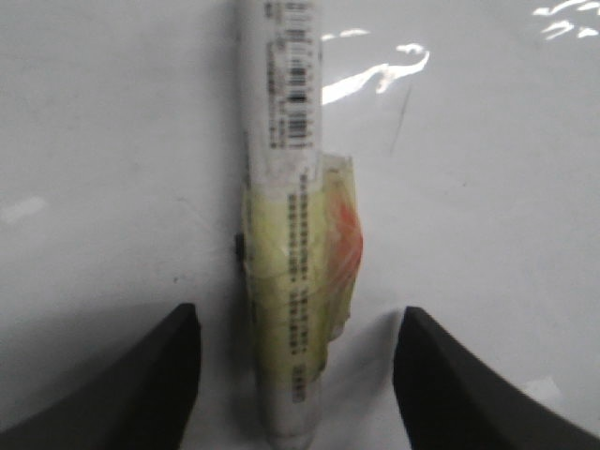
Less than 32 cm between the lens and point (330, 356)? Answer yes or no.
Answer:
Yes
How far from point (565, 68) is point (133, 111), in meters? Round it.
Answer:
Around 0.11 m.
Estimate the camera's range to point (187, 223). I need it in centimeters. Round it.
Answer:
Looks like 12 cm.
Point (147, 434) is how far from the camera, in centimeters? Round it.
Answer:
Somewhere near 6 cm.
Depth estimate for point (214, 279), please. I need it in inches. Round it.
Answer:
Point (214, 279) sits about 5 in away.
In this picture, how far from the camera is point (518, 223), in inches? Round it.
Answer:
Depth: 5 in.
